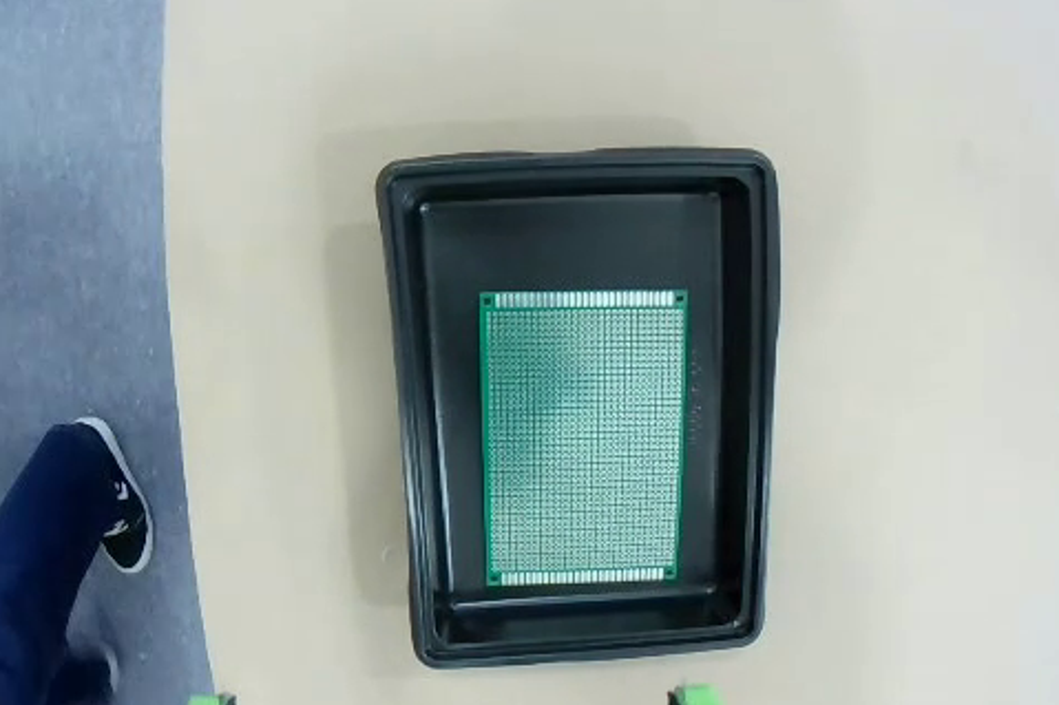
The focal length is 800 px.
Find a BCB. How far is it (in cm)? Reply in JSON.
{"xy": [582, 434], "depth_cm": 30.9}
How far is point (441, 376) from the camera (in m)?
0.303
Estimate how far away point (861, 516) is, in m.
0.318
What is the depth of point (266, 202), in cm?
28.8
